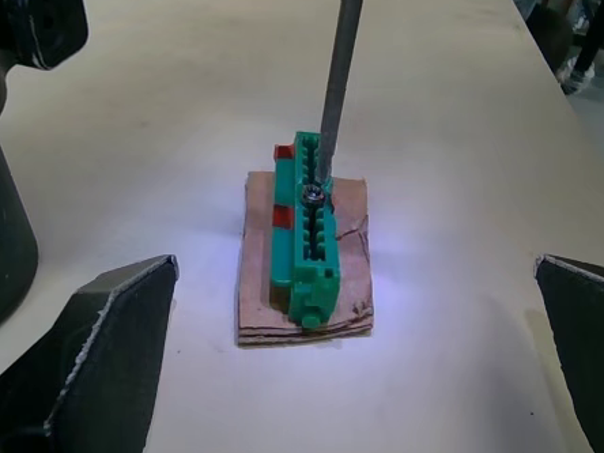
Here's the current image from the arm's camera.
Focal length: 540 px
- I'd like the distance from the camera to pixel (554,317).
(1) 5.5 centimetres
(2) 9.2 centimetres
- (2)
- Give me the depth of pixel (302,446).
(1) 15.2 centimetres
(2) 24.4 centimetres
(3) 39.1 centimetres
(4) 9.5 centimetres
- (4)
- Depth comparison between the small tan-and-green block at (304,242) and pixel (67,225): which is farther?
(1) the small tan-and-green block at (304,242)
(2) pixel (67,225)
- (2)
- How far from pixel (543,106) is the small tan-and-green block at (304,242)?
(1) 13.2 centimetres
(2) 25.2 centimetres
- (1)
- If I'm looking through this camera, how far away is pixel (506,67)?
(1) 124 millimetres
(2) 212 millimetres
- (2)
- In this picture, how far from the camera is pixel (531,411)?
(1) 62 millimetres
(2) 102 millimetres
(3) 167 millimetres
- (2)
